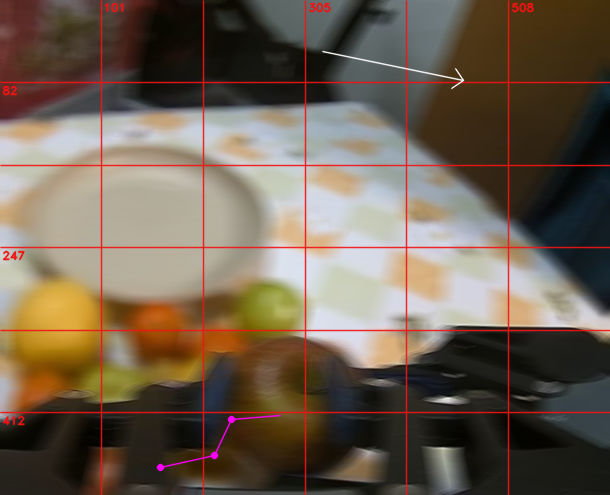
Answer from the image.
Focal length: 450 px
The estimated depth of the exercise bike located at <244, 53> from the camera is 128.5cm.
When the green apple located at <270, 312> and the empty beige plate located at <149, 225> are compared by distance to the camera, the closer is the green apple.
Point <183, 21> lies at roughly 123.6cm from the camera.
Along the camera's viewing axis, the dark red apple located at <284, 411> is 14.8cm out.
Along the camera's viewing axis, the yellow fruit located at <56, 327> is 21.4cm out.
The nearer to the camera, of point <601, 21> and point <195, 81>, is point <601, 21>.
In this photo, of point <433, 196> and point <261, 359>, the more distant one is point <433, 196>.
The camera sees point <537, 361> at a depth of 17.8cm.
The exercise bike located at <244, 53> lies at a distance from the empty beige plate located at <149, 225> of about 109.4cm.
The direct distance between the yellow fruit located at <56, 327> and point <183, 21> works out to 128.8cm.
